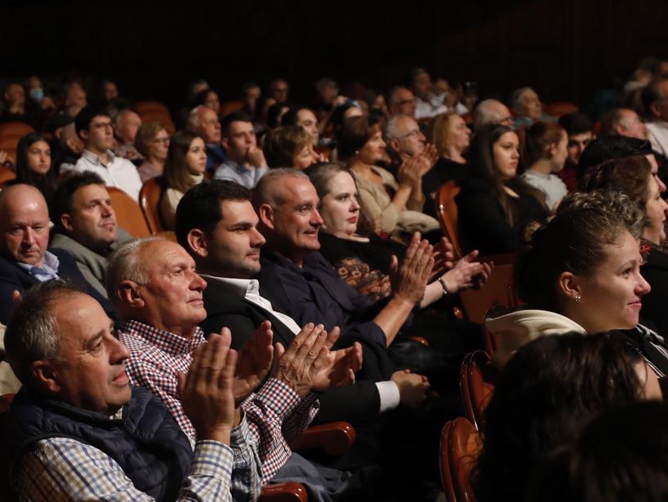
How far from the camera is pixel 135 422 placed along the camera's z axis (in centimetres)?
235

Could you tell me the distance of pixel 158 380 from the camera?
8.86 ft

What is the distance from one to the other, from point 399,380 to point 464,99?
828 centimetres

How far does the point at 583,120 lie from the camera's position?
750 cm

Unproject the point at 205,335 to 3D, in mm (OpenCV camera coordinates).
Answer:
(-314, 205, 3227)

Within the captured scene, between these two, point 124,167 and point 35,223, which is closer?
point 35,223

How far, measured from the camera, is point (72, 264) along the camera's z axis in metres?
4.45

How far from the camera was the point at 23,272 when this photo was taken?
4.11 metres

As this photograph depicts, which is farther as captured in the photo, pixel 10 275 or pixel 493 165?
pixel 493 165

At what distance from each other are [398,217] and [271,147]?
2.14 feet

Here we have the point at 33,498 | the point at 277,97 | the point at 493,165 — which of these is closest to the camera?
the point at 33,498

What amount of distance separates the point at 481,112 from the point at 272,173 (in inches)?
157

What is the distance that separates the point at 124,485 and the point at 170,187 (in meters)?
4.28

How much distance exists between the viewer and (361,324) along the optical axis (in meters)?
3.81

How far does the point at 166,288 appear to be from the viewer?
2.87m

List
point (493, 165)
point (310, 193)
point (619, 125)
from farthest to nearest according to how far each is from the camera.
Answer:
point (619, 125) > point (493, 165) > point (310, 193)

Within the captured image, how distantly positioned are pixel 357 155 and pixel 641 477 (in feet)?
17.6

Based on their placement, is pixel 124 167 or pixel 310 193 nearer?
pixel 310 193

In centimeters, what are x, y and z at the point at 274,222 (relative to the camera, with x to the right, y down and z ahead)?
(-18, -9, 397)

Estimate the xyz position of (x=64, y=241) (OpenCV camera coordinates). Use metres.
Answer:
(-0.93, -0.03, 4.53)

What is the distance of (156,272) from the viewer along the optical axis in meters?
2.87

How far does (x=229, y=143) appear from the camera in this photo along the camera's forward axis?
7.78 metres

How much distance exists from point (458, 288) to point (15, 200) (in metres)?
1.48
